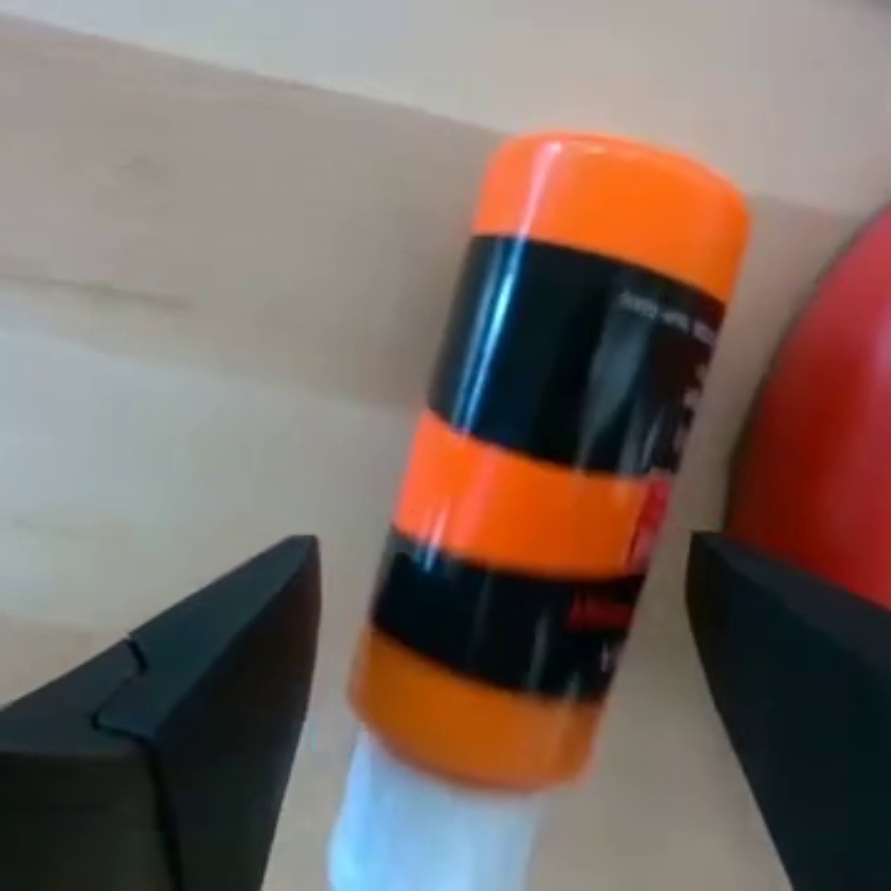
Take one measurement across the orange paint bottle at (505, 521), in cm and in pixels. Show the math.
Actual size ~ 3.0 cm
Opposite edges: (400, 493), (647, 560)
Size in the image = sqrt((647 - 400)**2 + (560 - 493)**2) = 256 px
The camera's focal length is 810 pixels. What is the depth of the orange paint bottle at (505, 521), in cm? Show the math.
Distance from the camera = focal length * actual size / size in the image = 810 * 3.0 / 256 = 9.5 cm
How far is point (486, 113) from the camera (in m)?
0.120
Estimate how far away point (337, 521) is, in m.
0.124
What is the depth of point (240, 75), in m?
0.118
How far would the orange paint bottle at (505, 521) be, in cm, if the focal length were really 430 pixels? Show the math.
Distance from the camera = focal length * actual size / size in the image = 430 * 3.0 / 256 = 5.0 cm
